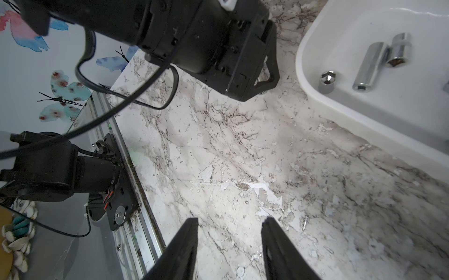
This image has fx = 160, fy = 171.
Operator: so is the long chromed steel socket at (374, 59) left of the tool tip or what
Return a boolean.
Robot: False
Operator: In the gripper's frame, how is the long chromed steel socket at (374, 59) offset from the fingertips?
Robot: Right by 15.6 cm / up by 8.4 cm / forward by 12.2 cm
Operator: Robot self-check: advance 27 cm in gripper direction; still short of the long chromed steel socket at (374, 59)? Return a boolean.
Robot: False
